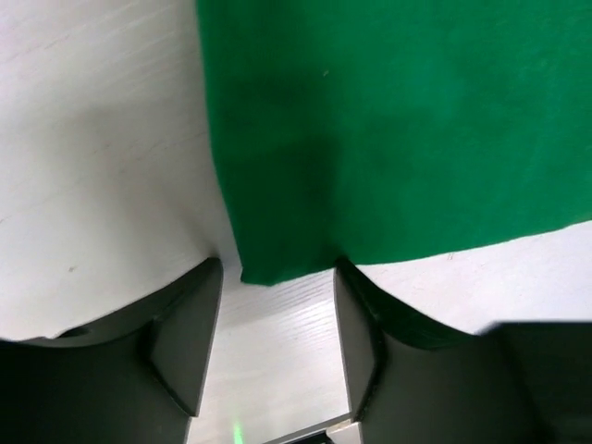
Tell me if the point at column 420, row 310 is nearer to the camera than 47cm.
Yes
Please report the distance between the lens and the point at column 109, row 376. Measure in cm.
~5.9cm
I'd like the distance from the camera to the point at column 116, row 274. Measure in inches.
~5.5in
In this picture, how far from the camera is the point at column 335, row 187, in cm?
~12.5cm
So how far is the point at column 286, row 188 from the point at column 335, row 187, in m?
~0.017m
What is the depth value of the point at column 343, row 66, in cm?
~9.5cm
